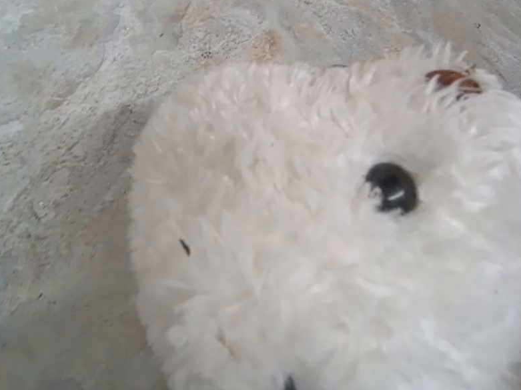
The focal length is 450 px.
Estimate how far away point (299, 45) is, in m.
0.289
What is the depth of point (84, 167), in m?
0.214
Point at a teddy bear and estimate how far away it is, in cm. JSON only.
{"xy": [366, 256], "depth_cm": 9.8}
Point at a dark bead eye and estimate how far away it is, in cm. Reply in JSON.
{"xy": [388, 178], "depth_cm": 10.9}
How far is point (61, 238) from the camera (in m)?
0.195
